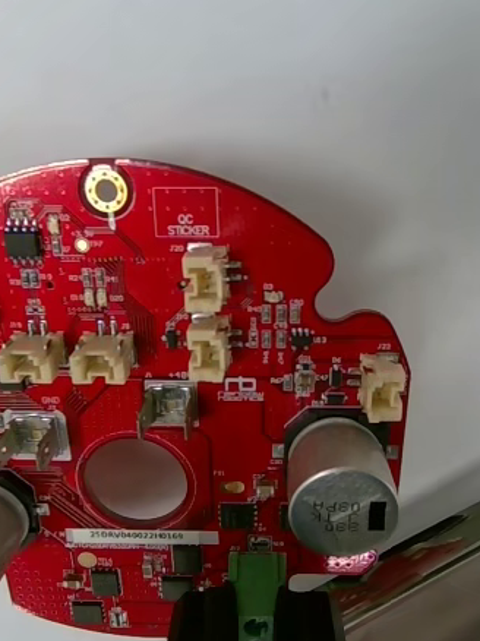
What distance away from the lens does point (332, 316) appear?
0.382ft

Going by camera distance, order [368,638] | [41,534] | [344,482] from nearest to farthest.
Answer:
[344,482] < [41,534] < [368,638]

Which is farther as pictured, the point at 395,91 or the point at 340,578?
the point at 340,578

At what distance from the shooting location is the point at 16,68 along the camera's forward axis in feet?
0.323

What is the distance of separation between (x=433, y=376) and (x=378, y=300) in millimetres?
22

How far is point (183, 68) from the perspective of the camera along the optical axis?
0.101 m

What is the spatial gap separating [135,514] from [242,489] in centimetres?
2.0

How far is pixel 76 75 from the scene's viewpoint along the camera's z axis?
0.099 m

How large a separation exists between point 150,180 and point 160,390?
0.110 ft

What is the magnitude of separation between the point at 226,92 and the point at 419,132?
3.7cm

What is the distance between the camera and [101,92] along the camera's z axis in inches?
3.96

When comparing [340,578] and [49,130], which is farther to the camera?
[340,578]

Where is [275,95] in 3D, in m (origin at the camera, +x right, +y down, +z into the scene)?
(0.006, -0.040, 0.103)

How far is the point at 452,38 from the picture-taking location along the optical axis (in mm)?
103

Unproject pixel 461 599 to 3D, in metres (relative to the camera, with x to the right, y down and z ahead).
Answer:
(0.049, 0.061, 0.122)

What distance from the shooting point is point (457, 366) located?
0.123 meters

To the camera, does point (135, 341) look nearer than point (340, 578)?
Yes

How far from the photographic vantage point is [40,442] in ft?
0.321

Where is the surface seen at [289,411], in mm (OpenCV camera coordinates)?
(8, 15, 96)

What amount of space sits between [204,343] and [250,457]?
0.024 meters

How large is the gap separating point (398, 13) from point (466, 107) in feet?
0.068

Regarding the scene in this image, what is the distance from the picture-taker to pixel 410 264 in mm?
115

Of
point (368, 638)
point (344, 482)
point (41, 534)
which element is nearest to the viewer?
point (344, 482)
